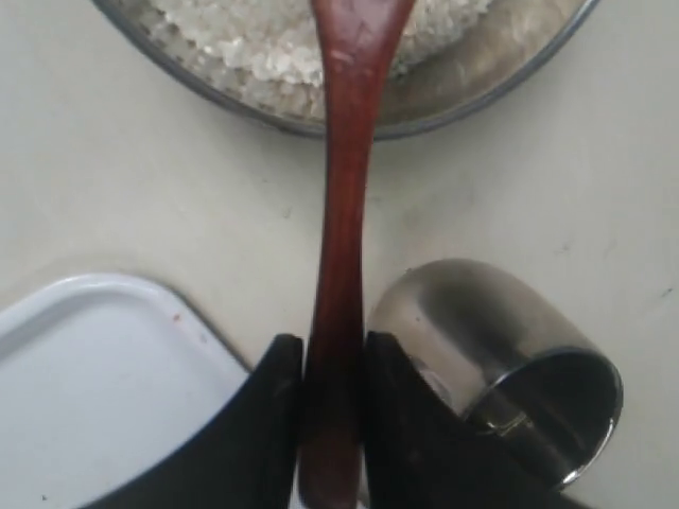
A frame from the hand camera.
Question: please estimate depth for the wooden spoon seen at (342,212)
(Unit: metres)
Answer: 0.100

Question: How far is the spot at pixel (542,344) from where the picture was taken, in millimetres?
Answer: 160

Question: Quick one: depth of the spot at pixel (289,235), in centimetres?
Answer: 19.8

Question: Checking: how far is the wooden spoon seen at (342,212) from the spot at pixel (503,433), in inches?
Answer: 5.1

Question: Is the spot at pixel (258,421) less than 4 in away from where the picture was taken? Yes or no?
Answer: Yes.

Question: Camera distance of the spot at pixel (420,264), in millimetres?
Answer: 223

